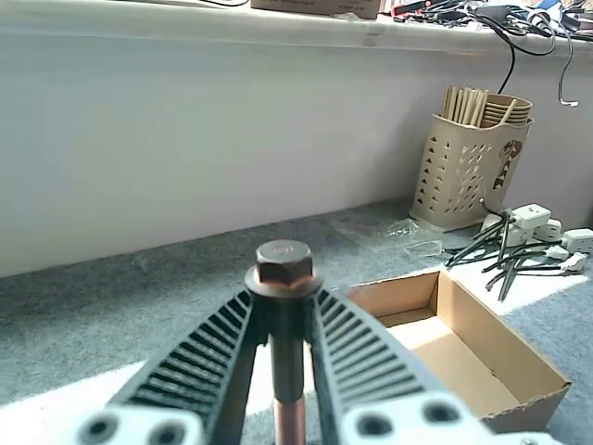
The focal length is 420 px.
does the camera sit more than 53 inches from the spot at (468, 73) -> no
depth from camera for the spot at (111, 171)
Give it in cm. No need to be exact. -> Depth: 45 centimeters.
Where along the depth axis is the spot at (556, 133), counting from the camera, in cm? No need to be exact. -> Approximately 82 centimeters.
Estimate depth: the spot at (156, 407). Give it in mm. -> It's about 83 millimeters away.
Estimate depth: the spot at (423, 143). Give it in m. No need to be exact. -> The depth is 0.68 meters.
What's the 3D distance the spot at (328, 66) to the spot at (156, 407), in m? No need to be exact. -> It comes to 0.50 meters.
